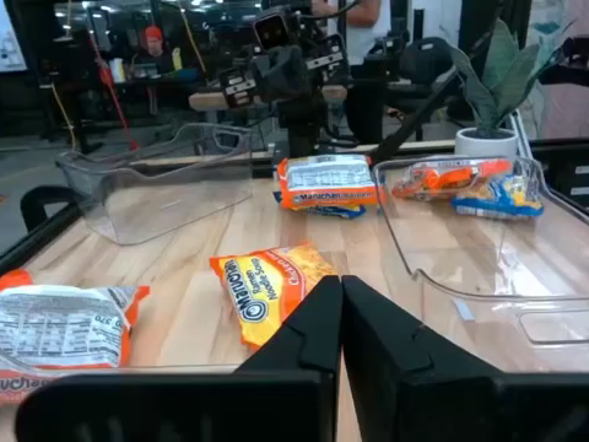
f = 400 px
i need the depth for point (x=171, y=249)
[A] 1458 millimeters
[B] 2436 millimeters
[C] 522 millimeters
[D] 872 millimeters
[C] 522 millimeters
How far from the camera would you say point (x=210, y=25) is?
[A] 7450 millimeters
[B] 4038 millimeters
[B] 4038 millimeters
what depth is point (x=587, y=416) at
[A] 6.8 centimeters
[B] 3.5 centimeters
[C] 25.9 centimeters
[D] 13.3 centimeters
[B] 3.5 centimeters
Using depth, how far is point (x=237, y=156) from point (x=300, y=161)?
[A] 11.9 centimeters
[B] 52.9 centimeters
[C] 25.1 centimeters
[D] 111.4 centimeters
[A] 11.9 centimeters
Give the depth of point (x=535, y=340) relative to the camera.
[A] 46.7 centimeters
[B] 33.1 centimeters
[B] 33.1 centimeters
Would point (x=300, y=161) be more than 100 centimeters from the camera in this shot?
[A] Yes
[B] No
[B] No
